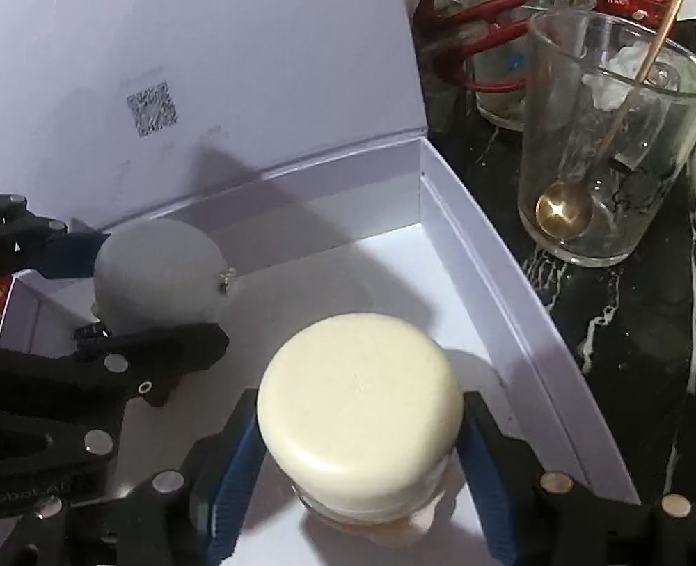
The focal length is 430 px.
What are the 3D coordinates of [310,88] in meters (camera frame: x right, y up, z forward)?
(-0.016, 0.080, 0.163)

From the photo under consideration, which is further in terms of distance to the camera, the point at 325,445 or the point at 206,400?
the point at 206,400

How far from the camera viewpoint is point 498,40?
187 millimetres

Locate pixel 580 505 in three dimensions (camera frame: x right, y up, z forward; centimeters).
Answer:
(4.3, -4.2, 6.3)

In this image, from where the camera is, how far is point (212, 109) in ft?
0.52

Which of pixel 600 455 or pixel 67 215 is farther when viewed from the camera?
pixel 67 215

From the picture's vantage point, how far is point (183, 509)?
0.07 meters

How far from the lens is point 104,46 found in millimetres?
133

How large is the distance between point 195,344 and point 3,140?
0.450 ft

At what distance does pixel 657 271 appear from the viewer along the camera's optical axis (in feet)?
0.62

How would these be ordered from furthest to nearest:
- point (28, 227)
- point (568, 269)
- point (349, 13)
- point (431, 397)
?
point (568, 269) → point (349, 13) → point (28, 227) → point (431, 397)

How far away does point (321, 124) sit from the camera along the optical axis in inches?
6.80

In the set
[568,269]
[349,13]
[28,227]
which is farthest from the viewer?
[568,269]

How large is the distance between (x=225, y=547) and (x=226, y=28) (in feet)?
0.56

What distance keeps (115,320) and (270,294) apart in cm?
9.3

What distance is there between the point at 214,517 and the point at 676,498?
0.303 ft

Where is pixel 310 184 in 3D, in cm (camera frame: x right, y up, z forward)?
(-1.7, 4.4, 18.9)

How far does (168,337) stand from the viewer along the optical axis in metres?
0.12

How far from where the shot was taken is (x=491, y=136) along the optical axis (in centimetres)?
27.0

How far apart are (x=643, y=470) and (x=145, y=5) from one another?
27.7 cm

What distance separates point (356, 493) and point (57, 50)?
193 millimetres

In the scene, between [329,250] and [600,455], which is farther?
[329,250]

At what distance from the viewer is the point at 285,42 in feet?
0.49
